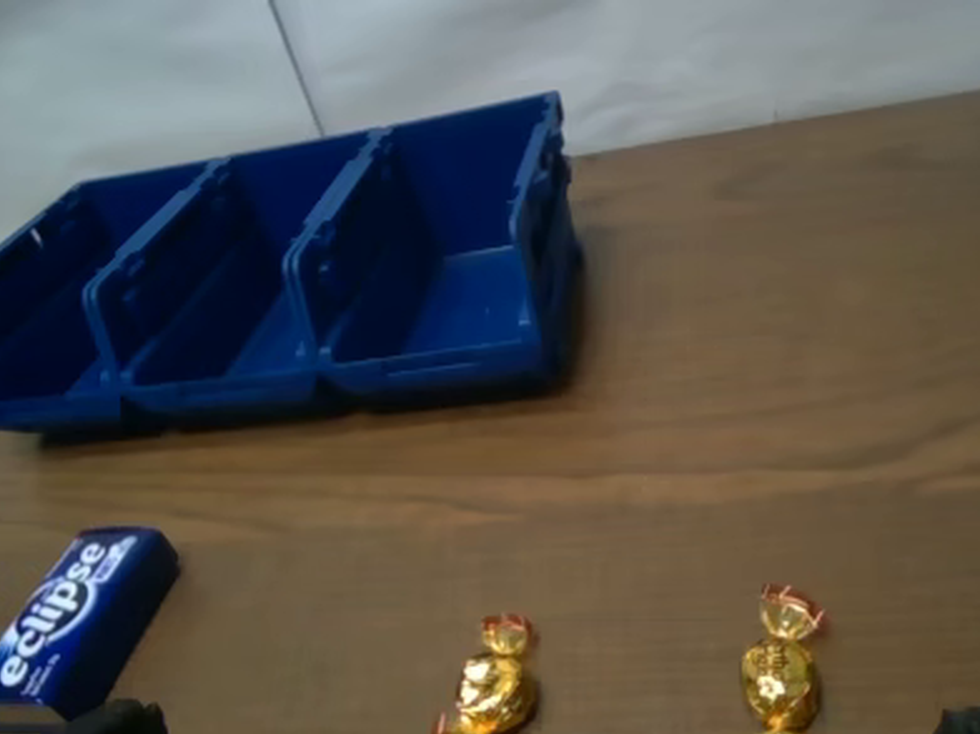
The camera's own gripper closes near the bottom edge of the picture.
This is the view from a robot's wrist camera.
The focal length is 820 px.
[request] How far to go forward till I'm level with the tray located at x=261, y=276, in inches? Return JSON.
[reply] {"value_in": 15.5}
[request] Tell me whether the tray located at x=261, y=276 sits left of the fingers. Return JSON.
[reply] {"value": true}
